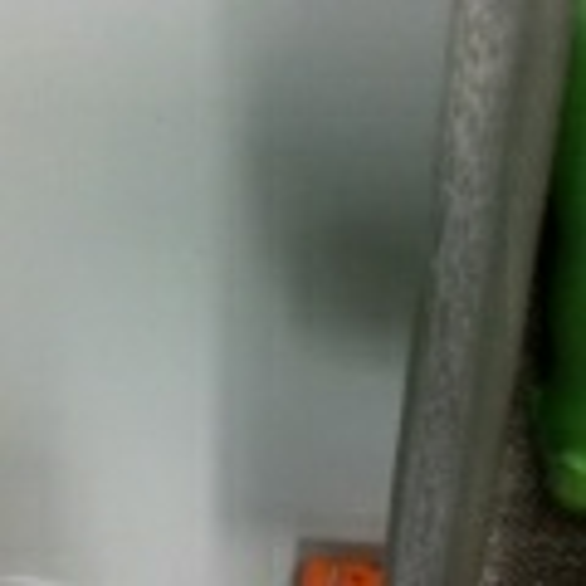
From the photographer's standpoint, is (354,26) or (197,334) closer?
(354,26)

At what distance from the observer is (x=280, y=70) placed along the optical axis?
0.720ft

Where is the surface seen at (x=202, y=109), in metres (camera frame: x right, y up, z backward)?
(-0.034, 0.062, -0.224)

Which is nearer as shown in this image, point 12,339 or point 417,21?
point 417,21

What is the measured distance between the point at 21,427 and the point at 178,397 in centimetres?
5.9

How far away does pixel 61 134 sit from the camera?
22.8 centimetres

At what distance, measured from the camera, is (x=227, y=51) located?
0.714ft

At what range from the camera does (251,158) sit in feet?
0.755

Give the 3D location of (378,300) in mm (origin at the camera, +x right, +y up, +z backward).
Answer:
(21, 5, -249)

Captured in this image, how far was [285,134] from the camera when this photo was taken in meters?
0.227

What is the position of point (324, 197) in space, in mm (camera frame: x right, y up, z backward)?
(2, 38, -235)

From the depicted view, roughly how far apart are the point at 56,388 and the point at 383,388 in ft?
0.383

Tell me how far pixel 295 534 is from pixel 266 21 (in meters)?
0.185

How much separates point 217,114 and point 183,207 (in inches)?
1.24

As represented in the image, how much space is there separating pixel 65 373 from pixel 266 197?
97mm

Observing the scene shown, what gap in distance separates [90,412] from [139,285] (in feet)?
0.180

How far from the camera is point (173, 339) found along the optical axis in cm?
25.7

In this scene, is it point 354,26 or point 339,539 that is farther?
point 339,539

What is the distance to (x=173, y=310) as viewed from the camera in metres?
0.252

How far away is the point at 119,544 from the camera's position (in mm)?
293

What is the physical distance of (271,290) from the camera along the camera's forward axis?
24.8cm
